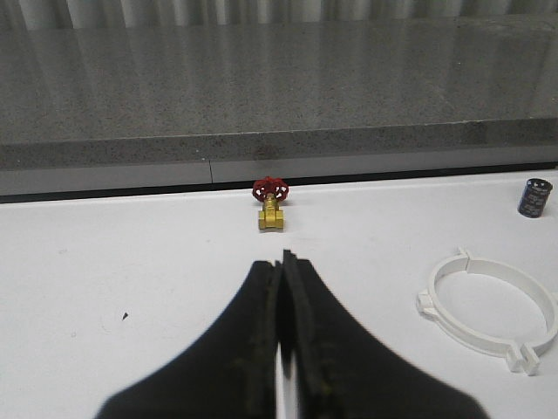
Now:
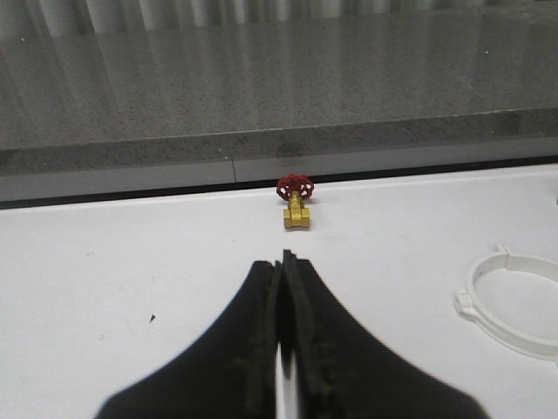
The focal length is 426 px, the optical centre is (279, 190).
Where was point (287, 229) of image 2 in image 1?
[261, 230]
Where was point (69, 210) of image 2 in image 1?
[43, 208]
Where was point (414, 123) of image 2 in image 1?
[386, 130]
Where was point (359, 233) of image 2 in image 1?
[331, 236]
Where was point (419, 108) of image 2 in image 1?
[392, 116]
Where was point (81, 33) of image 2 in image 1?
[59, 28]
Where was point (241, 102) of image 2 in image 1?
[220, 104]
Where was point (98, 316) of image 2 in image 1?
[71, 314]
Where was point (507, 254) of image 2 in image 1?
[468, 257]
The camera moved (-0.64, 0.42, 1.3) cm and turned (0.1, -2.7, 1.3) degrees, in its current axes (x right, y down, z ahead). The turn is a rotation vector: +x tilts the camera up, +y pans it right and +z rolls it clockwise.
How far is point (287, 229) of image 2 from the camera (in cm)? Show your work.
In image 1: (261, 230)
Lens distortion: small
Corrected for the turn = (261, 230) rotated by (-0.1, 2.7, -1.3) degrees = (282, 231)
Disparity in x = 282 − 287 = -5 px, too small to triangulate
Estimated depth ≈ 55.7 cm
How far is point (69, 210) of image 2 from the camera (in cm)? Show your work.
In image 1: (43, 208)
Lens distortion: small
Corrected for the turn = (43, 208) rotated by (-0.1, 2.7, -1.3) degrees = (69, 213)
Disparity in y = 213 − 210 = 3 px, too small to triangulate
Estimated depth ≈ 62.6 cm
